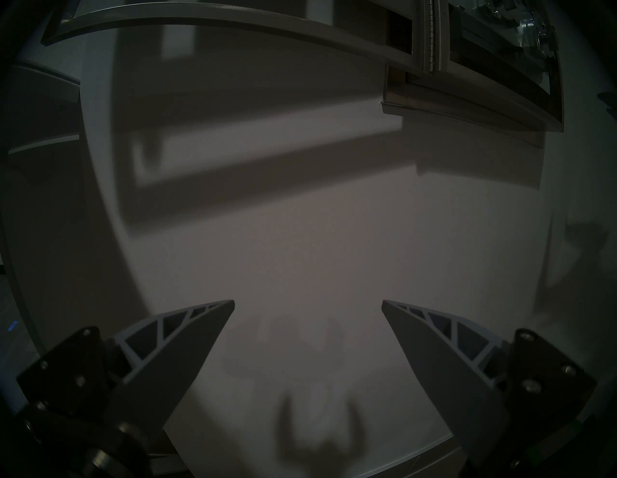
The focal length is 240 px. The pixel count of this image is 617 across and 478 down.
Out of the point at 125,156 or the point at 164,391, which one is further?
the point at 125,156

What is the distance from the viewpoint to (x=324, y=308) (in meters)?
0.28

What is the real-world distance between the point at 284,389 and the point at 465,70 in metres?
0.42

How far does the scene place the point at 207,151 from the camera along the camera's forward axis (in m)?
0.20

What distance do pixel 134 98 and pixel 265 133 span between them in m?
0.12

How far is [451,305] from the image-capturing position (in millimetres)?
346

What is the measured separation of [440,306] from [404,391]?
0.17 m

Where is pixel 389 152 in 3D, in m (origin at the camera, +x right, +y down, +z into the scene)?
(0.088, -0.094, 0.245)

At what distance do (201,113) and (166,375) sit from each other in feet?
0.65

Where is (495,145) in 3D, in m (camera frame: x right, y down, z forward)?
(0.262, -0.132, 0.287)

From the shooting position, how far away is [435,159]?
26.4cm

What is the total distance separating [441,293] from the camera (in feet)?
1.08

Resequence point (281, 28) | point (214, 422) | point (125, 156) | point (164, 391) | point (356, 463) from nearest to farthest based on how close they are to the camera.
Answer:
point (164, 391) → point (281, 28) → point (125, 156) → point (214, 422) → point (356, 463)

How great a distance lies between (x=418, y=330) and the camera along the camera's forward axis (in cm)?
8.6

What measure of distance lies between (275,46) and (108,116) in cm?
15.5

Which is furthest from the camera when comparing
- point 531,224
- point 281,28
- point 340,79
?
point 531,224

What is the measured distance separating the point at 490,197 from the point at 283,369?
0.37 m

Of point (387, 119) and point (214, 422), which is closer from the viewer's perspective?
point (387, 119)

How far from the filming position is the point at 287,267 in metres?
0.25

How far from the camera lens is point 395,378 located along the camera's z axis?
1.167 feet

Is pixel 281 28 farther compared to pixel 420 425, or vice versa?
pixel 420 425

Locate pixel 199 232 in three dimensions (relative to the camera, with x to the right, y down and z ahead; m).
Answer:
(-0.100, -0.007, 0.212)

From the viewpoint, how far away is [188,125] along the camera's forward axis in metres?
0.18
